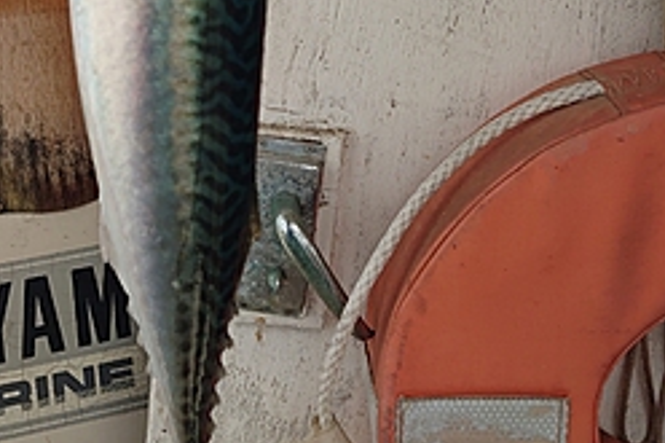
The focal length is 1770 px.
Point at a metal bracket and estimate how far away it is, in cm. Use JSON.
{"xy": [277, 202], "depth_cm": 149.4}
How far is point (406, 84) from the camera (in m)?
1.507
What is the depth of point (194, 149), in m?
1.067
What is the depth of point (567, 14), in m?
1.494
